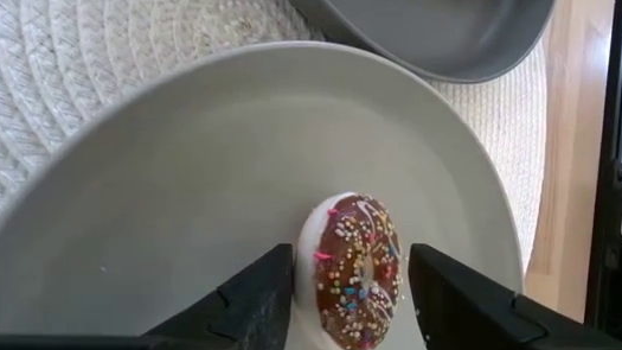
> Straight-line distance, the spot at [177, 91] to the chocolate-brown sprinkled donut at [357, 273] (millimetres)? Say it as you would aloud.
Sixty-seven millimetres.
> camera to the spot at [551, 246] distance pls
Measure in millimetres. Say it as you would aloud.
Two hundred thirty-five millimetres.
> Checking: how far is the chocolate-brown sprinkled donut at [357, 273] from my camera right now (millimetres)? Say it as you would aloud.
One hundred five millimetres.
> Which is nearer to us in this shot, the spot at [568, 142] or the spot at [156, 102]?
The spot at [156, 102].
> What's the camera's distance to the spot at [0, 8] (millimetres)? Say it as you would aloud.
Eighty-seven millimetres.
> What's the 3D distance the spot at [600, 261] to the spot at [140, 261] (millimetres)? Say it as you would aloud.
Three hundred thirteen millimetres.
